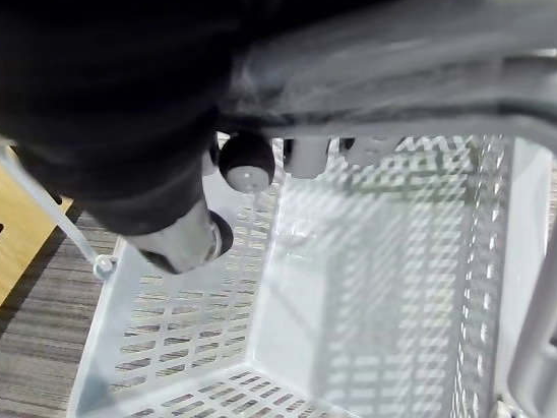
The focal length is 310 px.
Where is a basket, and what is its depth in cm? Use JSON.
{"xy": [350, 301], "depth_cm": 33.9}
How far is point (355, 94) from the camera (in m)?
0.066
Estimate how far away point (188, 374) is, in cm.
26.1
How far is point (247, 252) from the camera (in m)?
0.325
